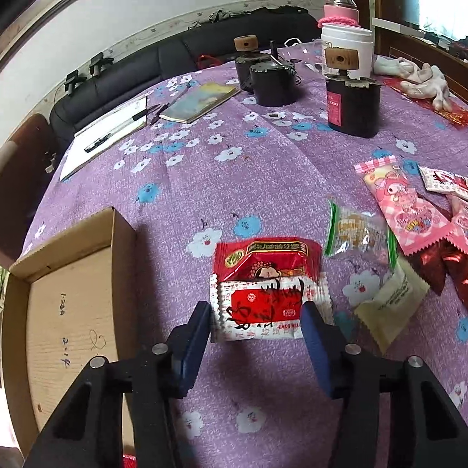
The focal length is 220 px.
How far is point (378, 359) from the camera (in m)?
0.066
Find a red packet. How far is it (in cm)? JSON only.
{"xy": [265, 257], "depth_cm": 12.9}
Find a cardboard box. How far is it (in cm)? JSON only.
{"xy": [69, 302], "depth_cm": 14.7}
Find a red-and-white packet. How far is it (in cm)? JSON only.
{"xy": [417, 225], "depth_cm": 11.2}
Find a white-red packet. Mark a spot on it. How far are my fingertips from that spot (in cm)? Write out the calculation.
Where the fingertips would meet: at (254, 305), depth ≈ 13.1 cm
White-red packet: at (247, 309), depth ≈ 12.2 cm
Forward = object depth - fingertip depth = 12.2 - 13.1 = -0.9 cm
Right of the fingertips ≈ -0.4 cm
Down from the fingertips ≈ 0.0 cm
Distance = sqrt(forward^2 + right^2 + down^2) = sqrt((-0.9)^2 + (-0.4)^2 + 0.0^2) = 1.0 cm
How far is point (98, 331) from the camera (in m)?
0.132
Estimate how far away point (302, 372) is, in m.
0.110
